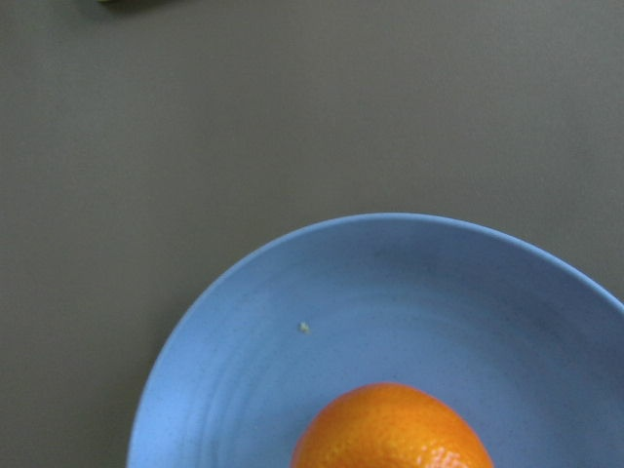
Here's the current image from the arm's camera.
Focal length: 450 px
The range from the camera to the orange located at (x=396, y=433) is 0.162 meters.
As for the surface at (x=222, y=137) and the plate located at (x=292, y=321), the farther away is the surface at (x=222, y=137).
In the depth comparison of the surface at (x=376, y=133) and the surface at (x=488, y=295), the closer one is the surface at (x=488, y=295).
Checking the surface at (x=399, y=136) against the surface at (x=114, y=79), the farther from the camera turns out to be the surface at (x=114, y=79).
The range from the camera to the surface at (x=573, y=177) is 0.201 meters.
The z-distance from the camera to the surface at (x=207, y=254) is 0.252 meters.
